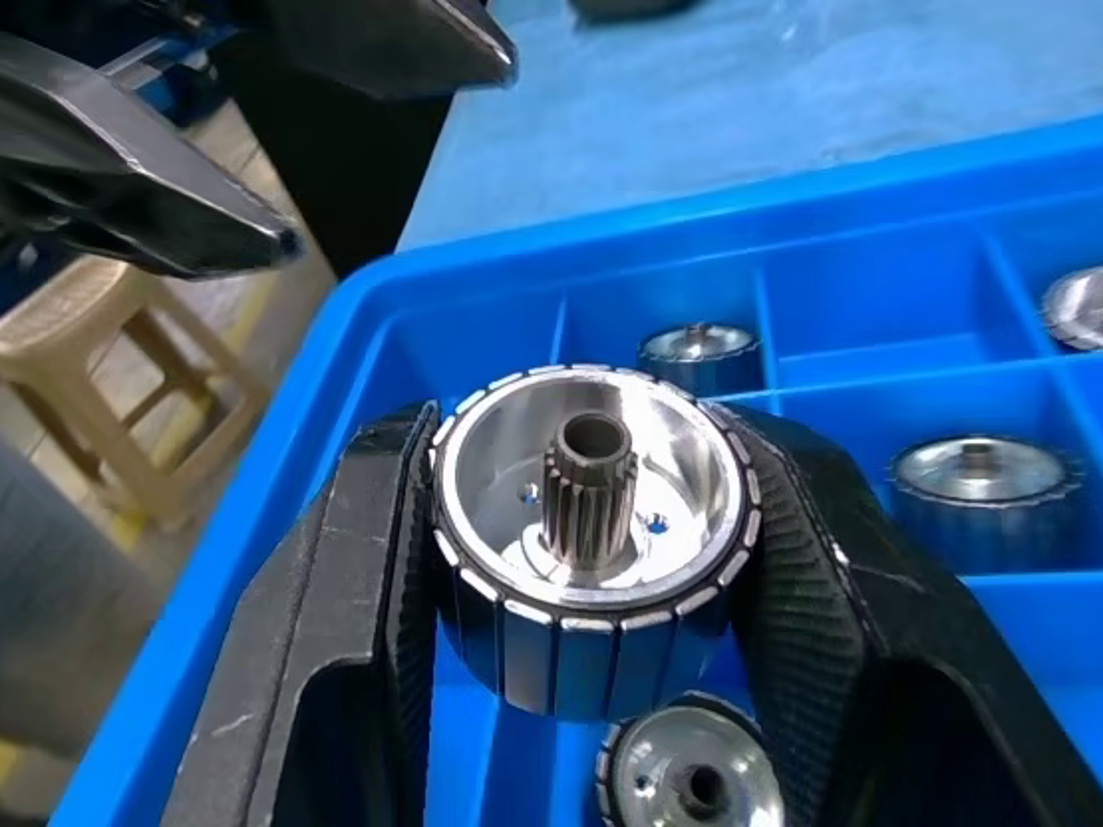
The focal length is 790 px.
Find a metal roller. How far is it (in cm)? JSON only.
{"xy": [597, 494], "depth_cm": 7.4}
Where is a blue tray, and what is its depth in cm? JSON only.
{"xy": [893, 279], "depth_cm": 19.7}
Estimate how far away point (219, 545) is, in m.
0.17
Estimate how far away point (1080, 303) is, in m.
0.17
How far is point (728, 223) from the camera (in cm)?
19.9
